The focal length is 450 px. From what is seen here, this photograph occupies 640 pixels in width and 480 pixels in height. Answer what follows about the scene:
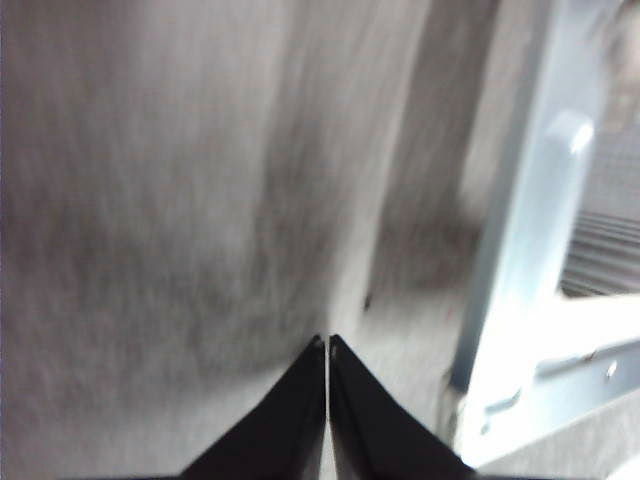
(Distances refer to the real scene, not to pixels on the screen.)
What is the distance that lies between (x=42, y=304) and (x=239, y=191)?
0.047 metres

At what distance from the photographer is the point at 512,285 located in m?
0.108

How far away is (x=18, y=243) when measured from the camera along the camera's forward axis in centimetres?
8.5

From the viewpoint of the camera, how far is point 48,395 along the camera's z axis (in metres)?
0.095

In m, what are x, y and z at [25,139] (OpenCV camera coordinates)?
(-0.054, -0.018, 0.082)

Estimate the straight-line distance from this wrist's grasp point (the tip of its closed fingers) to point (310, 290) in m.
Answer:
0.017

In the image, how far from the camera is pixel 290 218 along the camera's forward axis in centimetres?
11.9

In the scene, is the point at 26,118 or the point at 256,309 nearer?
the point at 26,118

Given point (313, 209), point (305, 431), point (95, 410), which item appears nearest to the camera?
point (305, 431)

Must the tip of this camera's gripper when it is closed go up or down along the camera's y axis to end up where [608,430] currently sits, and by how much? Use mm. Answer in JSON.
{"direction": "down", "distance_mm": 103}

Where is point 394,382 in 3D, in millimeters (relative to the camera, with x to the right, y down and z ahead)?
(24, 50, 161)

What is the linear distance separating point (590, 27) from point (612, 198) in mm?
147

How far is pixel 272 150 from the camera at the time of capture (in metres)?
0.111

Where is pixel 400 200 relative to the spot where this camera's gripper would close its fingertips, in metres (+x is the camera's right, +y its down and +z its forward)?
(0.022, -0.042, 0.017)

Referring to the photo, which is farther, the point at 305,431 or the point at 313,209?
the point at 313,209

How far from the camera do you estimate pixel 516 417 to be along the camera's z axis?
0.124 m

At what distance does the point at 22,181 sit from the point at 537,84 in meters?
0.106

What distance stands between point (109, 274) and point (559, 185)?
105 mm

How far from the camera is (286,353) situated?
0.422 ft

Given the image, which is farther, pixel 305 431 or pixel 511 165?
pixel 511 165

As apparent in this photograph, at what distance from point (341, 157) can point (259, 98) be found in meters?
0.028

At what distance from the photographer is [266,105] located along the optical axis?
10.8cm

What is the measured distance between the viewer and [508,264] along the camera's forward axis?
10.5 centimetres

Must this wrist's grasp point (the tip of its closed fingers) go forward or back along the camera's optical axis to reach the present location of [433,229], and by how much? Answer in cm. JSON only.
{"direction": "forward", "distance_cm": 3.0}

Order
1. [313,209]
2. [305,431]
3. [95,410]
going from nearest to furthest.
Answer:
[305,431] < [95,410] < [313,209]

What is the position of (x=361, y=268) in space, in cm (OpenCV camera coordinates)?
(1.0, 0.9, 13.8)

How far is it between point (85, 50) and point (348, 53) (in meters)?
0.062
